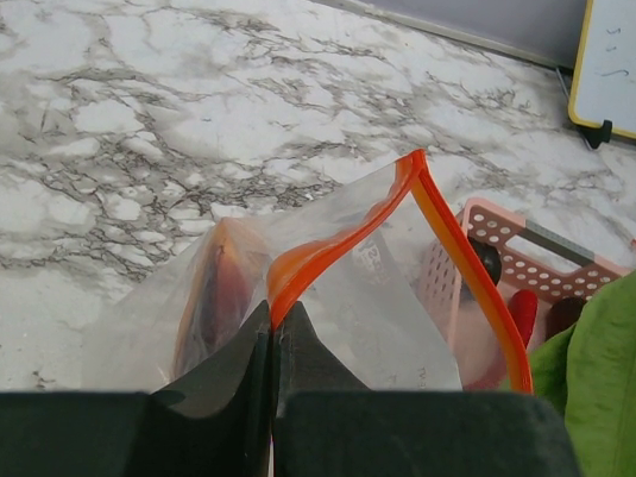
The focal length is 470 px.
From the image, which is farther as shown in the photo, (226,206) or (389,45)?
(389,45)

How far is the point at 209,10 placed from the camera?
534 mm

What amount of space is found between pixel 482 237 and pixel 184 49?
0.361 m

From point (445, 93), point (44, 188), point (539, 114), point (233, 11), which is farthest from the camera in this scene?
point (539, 114)

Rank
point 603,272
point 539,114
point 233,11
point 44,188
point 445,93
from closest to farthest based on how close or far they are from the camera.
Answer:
point 44,188 → point 603,272 → point 233,11 → point 445,93 → point 539,114

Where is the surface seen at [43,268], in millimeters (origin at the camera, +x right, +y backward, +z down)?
(-208, -342, 22)

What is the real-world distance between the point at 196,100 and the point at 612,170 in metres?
0.586

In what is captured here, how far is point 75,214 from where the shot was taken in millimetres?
370

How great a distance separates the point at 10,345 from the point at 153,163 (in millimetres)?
189

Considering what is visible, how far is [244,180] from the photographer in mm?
444

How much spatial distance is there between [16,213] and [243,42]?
1.010ft

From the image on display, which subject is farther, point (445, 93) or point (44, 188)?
point (445, 93)

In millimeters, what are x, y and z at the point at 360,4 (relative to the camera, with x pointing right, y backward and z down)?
(58, -647, -320)

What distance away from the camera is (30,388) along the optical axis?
30.4cm

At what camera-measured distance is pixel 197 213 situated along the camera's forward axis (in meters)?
0.411

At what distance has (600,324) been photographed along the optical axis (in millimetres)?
298

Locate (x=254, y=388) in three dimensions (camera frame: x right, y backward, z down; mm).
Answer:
(-11, -78, 25)

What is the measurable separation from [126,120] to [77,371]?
0.230 meters

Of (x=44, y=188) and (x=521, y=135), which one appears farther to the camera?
(x=521, y=135)

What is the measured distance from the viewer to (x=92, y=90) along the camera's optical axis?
42.9 centimetres

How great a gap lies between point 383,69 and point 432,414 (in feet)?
2.013

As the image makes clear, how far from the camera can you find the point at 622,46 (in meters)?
0.669

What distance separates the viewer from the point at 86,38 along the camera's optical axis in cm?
45.4
